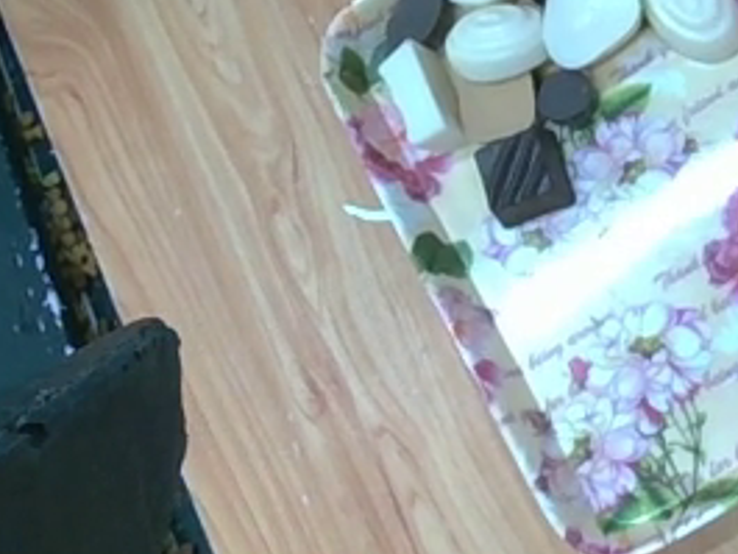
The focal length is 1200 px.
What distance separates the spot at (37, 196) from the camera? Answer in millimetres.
510 mm
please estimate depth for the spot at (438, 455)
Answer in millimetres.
395 mm
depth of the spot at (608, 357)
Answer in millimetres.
370 mm
